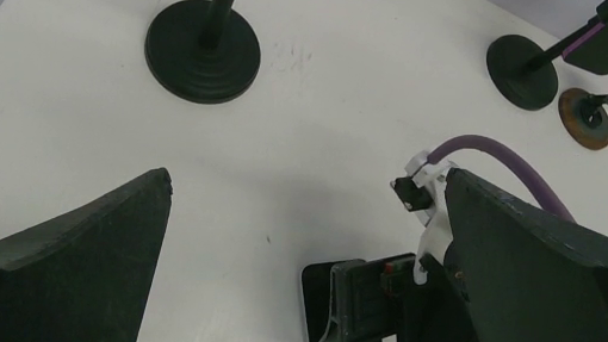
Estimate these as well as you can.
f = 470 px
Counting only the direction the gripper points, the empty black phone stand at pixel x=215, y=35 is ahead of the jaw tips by 10 in.
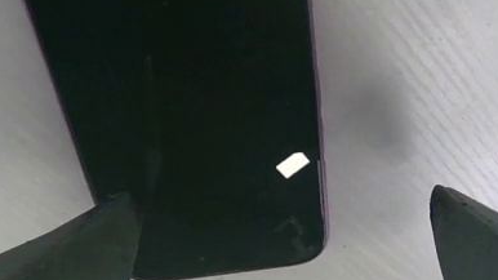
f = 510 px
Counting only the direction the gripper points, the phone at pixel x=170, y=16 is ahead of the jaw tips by 1 in.
